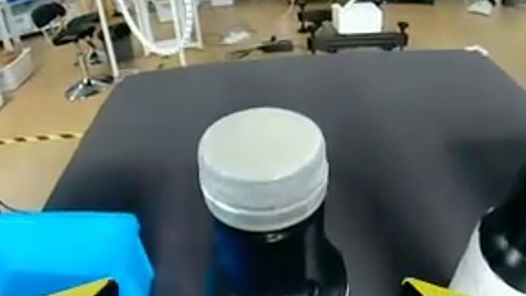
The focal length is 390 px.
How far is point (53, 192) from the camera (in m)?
0.402
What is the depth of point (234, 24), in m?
3.234
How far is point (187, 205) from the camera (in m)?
0.376
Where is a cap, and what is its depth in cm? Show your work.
Position in the image: (263, 154)
Edge pixels: (199, 169), (327, 169)
Span in the image = 327 - 199 = 128 px
Actual span: about 3.6 cm
Distance = focal length * actual span / span in the image = 390 * 3.6 / 128 = 11.0 cm
